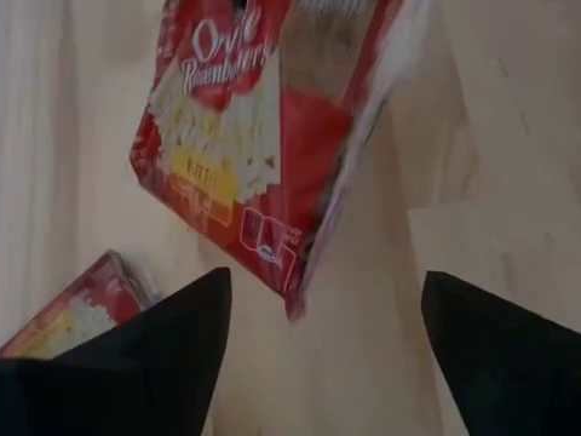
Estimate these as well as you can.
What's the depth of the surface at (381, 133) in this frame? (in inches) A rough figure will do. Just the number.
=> 10
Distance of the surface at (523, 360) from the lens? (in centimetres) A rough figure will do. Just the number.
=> 7
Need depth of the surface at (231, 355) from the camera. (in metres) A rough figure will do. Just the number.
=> 0.25
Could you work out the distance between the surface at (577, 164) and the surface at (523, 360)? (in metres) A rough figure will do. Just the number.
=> 0.21
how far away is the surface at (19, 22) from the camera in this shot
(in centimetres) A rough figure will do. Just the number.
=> 39
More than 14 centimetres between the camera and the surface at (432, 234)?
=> yes
